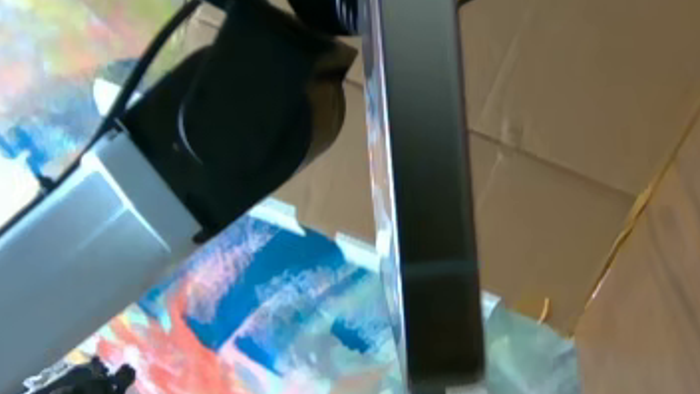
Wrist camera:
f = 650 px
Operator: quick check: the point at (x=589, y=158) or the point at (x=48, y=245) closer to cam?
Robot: The point at (x=48, y=245)
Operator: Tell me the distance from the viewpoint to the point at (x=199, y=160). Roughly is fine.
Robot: About 9 in
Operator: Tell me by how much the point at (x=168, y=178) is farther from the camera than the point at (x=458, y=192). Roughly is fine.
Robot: About 7 in
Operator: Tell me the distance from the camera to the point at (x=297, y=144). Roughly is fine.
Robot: About 9 in
